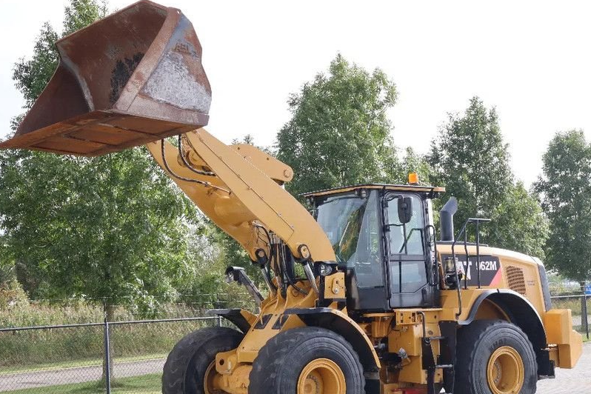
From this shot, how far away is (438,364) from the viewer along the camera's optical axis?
10356mm

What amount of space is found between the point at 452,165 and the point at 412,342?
18954mm

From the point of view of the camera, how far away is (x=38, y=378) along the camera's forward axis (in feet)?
65.1

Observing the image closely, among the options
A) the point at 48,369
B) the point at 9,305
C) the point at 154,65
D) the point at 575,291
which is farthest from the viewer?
the point at 575,291

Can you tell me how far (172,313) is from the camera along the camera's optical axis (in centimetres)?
2758

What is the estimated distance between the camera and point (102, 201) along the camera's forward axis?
1603 centimetres

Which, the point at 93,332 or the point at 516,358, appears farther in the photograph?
the point at 93,332

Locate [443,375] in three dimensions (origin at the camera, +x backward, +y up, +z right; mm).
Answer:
(-10292, -2271, 1876)

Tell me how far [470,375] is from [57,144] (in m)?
5.65

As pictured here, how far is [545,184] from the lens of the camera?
35.0 meters

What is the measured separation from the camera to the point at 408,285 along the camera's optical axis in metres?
10.5

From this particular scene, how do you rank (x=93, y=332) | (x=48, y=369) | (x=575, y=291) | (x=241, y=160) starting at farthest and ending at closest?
1. (x=575, y=291)
2. (x=93, y=332)
3. (x=48, y=369)
4. (x=241, y=160)

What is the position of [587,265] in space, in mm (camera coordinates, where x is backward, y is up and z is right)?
(-33012, -2781, 11856)

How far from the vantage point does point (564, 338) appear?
1134cm

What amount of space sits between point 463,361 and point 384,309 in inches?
46.5

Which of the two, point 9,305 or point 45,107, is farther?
point 9,305

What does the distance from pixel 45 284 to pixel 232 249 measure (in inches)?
322

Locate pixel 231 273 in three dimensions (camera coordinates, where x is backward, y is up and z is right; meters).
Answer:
(-10.64, -1.01, -0.84)

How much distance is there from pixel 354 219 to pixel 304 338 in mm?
2109

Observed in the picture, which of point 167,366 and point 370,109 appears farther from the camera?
point 370,109

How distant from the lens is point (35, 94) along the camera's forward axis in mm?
16342

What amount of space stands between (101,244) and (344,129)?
776 cm

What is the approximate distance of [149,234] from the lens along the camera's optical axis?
16.4 metres
